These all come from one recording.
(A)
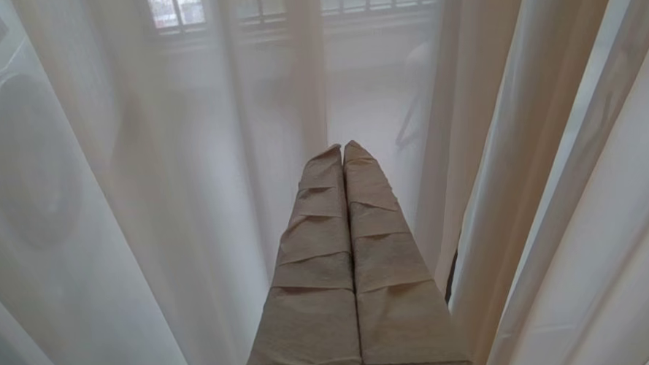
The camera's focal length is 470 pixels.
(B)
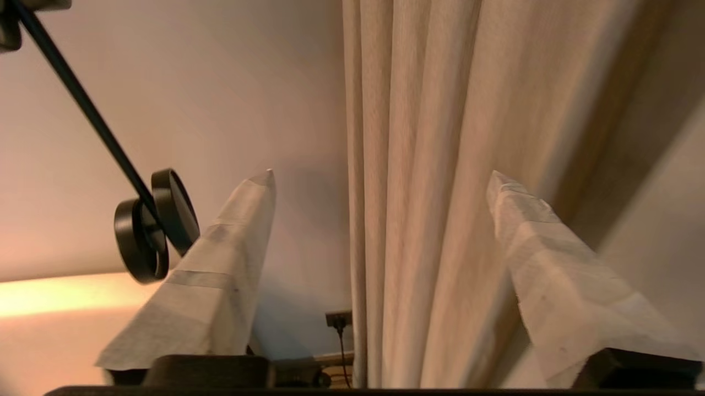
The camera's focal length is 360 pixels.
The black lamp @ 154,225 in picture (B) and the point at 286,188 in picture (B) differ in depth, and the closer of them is the black lamp @ 154,225 in picture (B).
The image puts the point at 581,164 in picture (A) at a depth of 55.2 centimetres.
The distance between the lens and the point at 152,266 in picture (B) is 51.5 centimetres.
